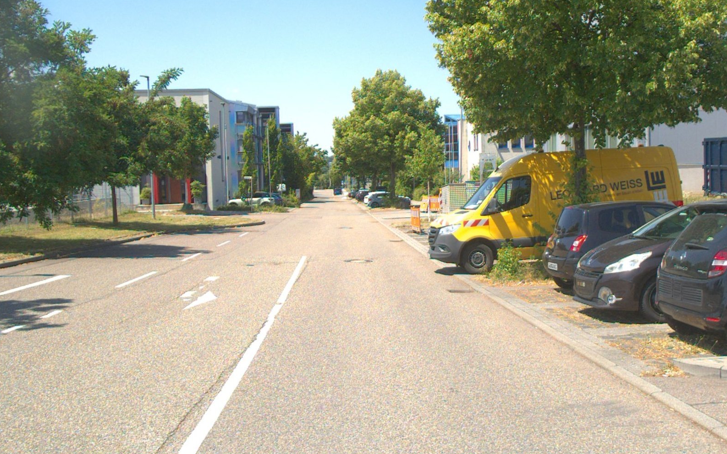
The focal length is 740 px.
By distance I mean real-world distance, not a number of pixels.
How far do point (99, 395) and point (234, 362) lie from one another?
1527 mm

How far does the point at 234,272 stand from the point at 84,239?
507 inches

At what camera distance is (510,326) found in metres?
9.74

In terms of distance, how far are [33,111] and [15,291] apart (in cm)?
785

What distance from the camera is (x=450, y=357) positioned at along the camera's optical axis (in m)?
7.86

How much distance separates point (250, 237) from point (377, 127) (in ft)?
99.3

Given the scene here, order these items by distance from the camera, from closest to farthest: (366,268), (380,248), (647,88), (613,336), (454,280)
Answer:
(613,336) → (647,88) → (454,280) → (366,268) → (380,248)

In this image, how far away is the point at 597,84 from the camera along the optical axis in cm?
1364

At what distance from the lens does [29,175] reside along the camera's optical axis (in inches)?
793

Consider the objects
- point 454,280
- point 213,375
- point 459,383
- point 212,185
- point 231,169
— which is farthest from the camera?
point 231,169

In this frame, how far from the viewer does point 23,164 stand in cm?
2011

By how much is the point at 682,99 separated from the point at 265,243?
1912cm

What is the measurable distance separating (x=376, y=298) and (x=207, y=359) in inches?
208

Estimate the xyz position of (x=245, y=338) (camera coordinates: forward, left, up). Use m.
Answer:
(9.28, 1.45, -1.31)

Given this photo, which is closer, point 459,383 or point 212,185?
point 459,383

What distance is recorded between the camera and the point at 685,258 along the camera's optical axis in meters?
7.90

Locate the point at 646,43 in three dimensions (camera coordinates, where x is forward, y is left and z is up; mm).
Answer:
(12828, -5009, 3099)

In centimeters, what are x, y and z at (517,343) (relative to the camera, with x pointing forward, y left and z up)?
(862, -181, -130)

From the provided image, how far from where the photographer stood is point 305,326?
10.2m

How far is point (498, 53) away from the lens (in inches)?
530

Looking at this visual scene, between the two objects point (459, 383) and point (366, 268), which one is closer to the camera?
point (459, 383)

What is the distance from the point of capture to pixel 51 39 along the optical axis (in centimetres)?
2287

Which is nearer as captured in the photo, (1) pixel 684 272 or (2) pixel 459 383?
(2) pixel 459 383
